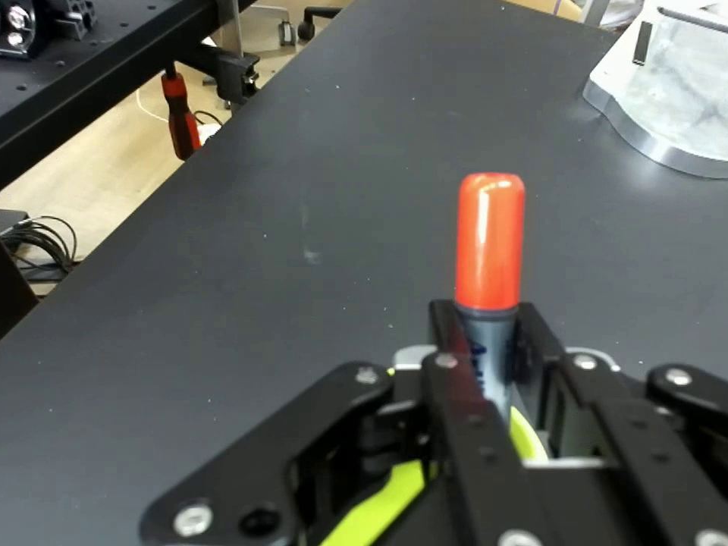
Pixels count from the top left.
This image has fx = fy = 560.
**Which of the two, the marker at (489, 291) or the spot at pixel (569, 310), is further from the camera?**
the spot at pixel (569, 310)

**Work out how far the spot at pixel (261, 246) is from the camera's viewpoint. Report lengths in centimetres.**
36.3 cm

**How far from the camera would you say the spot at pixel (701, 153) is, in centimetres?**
43.6 cm

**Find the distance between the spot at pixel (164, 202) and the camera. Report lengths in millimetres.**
381 mm

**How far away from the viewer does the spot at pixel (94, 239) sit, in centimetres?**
132.4 cm

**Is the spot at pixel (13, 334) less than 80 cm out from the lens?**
yes

